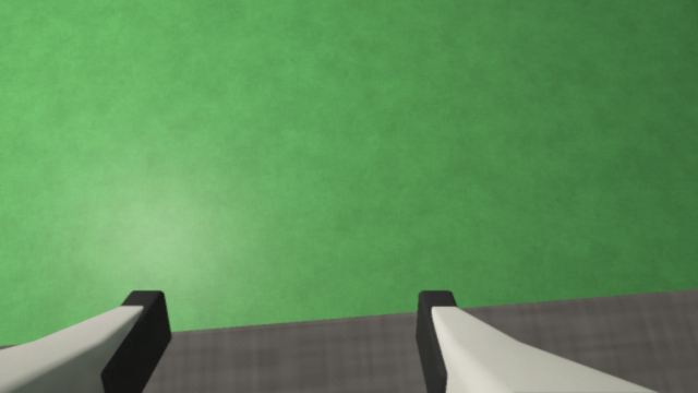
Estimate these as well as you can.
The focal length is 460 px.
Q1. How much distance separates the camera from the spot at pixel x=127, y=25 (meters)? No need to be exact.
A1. 1.29 meters.

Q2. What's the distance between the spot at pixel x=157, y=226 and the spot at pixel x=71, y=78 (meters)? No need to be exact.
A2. 0.51 meters.

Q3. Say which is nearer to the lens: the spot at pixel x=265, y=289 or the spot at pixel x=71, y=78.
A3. The spot at pixel x=265, y=289.

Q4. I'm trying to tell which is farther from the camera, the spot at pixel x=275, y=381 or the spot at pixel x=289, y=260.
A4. The spot at pixel x=289, y=260.

